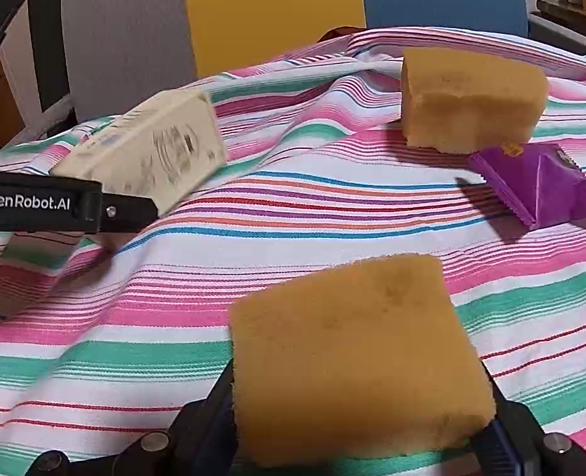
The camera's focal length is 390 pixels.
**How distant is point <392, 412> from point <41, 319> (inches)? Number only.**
6.4

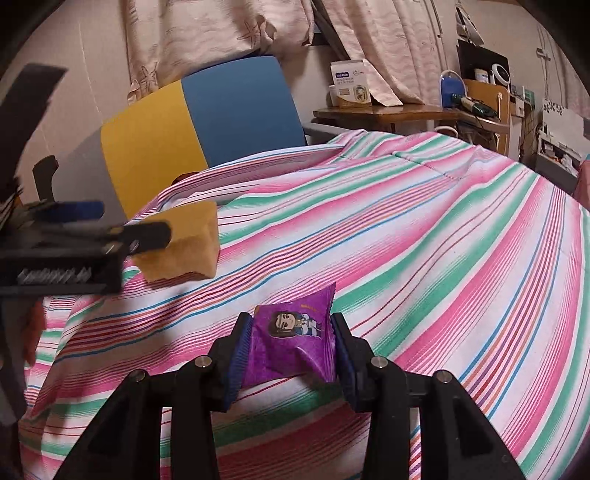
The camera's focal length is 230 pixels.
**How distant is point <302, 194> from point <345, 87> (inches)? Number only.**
33.7

